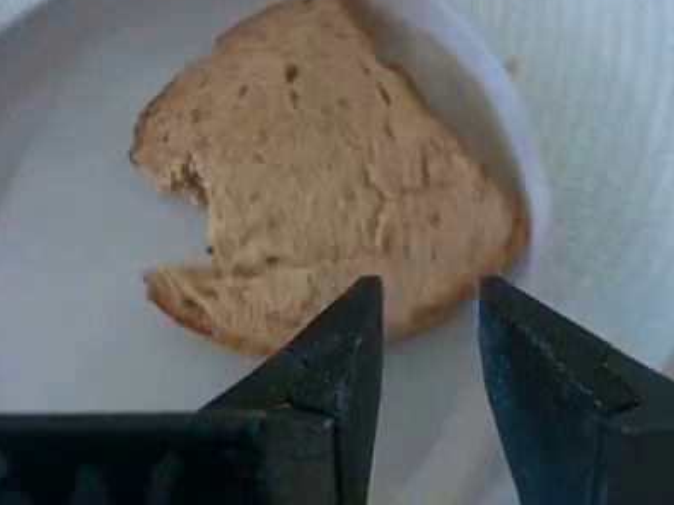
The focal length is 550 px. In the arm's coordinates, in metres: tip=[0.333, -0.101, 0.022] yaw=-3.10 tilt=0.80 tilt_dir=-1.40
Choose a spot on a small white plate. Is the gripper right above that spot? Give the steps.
Small white plate: pixel (0, 284)
Spot straight below the gripper: (435, 322)
Gap right in the image ≈ -0.123 m
Gap up in the image ≈ 0.016 m
Image right, in the arm's axes = (cos(yaw), sin(yaw)) = (cos(-3.10), sin(-3.10)) = (-0.999, -0.042)
Image up, in the arm's axes = (-sin(yaw), cos(yaw)) = (0.042, -0.999)
Move = gap right · image right + gap up · image up = -0.123 · (-0.999, -0.042) + 0.016 · (0.042, -0.999) = (0.124, -0.011) m
Target = tip + move = (0.333, -0.101) + (0.124, -0.011) = (0.457, -0.112) m
Length of the move = √(0.124² + (-0.011)²) = 0.124 m
Lined up (within 0.02 m)? 0.124 ≥ 0.02, so no
